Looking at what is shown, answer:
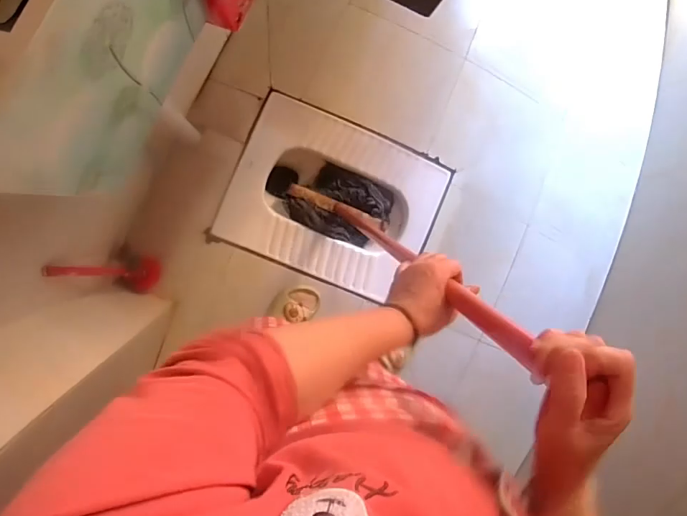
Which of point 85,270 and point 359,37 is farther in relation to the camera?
point 359,37

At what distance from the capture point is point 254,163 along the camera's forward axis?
1.25 m

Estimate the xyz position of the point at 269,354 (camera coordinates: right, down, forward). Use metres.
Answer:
(-0.053, 0.070, 0.313)

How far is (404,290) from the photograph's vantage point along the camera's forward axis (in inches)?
19.07

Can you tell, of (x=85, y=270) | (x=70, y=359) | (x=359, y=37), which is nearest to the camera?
(x=70, y=359)

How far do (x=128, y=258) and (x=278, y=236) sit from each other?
0.43m

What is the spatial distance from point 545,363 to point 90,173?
1.878 feet

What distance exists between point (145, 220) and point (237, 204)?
27.5 cm

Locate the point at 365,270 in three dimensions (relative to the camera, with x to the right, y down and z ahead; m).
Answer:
(0.067, 0.038, 1.323)

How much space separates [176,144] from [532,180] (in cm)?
111.5

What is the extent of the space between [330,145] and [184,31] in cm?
71.6

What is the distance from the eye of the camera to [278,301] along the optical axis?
1.28 metres

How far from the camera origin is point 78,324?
0.69 meters

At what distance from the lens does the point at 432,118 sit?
133.0cm

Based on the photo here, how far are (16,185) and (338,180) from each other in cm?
106.0

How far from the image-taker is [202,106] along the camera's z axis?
3.987ft

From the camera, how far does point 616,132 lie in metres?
1.43

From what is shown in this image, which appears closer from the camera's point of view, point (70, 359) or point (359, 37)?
point (70, 359)

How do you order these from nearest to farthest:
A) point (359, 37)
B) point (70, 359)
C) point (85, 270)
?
point (70, 359) → point (85, 270) → point (359, 37)

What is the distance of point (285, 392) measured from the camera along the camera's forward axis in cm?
30.7

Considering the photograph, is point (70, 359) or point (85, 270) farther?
point (85, 270)

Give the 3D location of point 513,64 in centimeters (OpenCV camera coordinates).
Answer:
(59.1, -66.9, 135.3)

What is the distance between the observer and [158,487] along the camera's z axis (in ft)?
0.49
